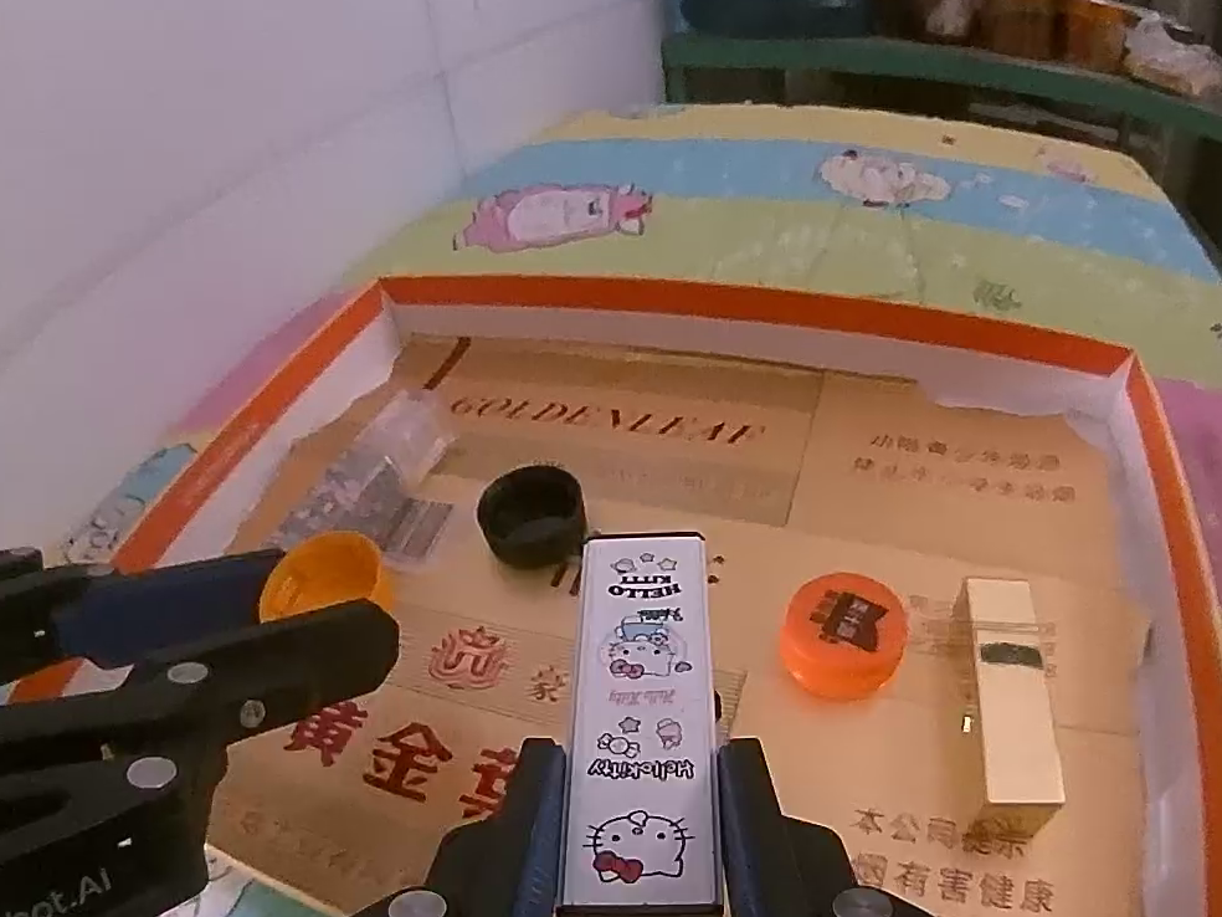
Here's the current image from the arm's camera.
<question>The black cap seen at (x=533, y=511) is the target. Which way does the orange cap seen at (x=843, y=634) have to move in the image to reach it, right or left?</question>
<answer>Left.</answer>
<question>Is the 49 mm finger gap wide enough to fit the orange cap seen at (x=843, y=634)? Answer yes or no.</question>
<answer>Yes.</answer>
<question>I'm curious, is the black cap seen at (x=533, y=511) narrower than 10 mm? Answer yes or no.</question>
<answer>No.</answer>
